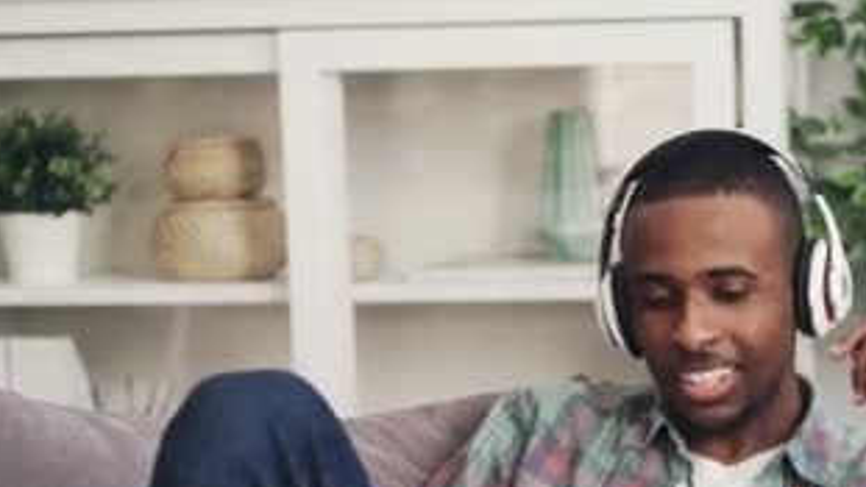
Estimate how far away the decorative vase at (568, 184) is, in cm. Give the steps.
Edges: (576, 107), (570, 262)
Physical span ≈ 19.6 cm
Span in the image = √((576 − 570)² + (262 − 107)²) = 155 px
Focal length ≈ 2220 px
Depth = focal length × physical span / span in the image = 2220 × 19.6 / 155 = 280.7 cm
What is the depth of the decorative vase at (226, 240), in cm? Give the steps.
Edges: (152, 241), (284, 239)
Physical span ≈ 17.0 cm
Span in the image = √((284 − 152)² + (241 − 239)²) = 132 px
Depth = focal length × physical span / span in the image = 2220 × 17.0 / 132 = 285.9 cm
